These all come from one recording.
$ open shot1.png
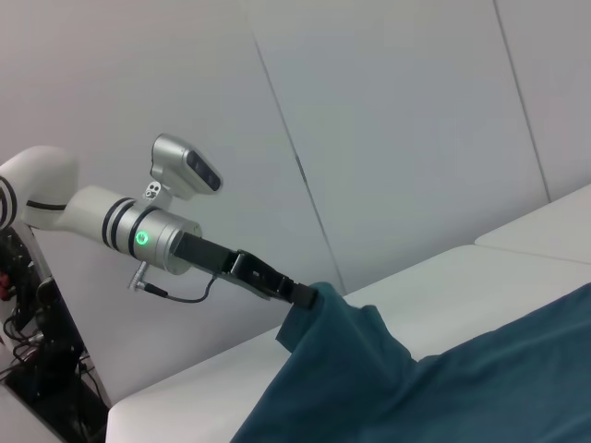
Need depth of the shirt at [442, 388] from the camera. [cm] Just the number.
49.4

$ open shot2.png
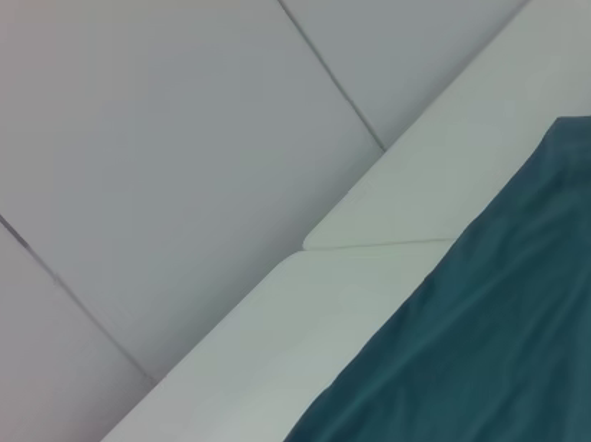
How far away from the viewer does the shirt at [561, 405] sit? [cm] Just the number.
46.0

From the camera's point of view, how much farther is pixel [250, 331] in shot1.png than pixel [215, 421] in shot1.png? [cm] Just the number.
27.0

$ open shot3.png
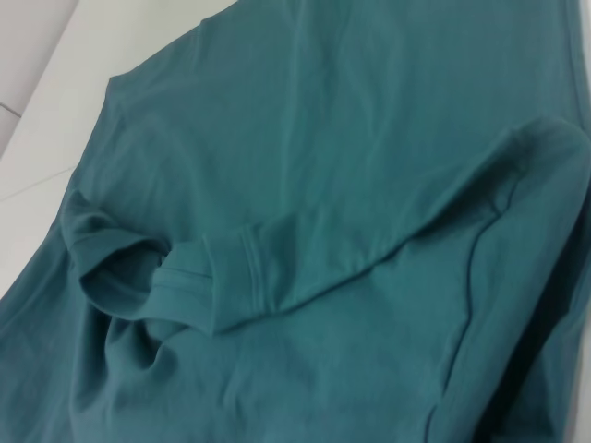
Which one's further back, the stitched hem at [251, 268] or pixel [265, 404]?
stitched hem at [251, 268]

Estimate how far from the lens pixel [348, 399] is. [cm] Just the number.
25.5

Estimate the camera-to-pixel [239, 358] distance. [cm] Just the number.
31.2

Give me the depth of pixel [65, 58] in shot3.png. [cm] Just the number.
90.1

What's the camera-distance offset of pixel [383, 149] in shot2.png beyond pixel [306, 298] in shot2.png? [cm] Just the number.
24.7

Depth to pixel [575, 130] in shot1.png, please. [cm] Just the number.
97.7

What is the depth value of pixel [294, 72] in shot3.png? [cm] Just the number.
43.4

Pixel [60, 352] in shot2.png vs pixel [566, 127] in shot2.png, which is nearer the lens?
pixel [566, 127] in shot2.png

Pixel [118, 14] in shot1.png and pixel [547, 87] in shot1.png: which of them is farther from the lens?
pixel [547, 87] in shot1.png

